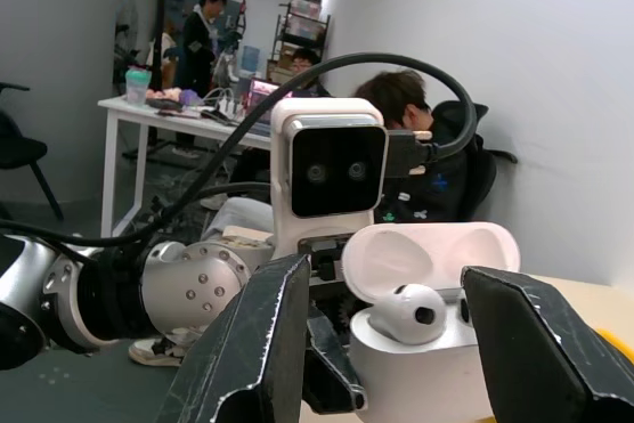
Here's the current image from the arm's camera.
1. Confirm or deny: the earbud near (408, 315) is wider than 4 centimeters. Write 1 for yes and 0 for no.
0
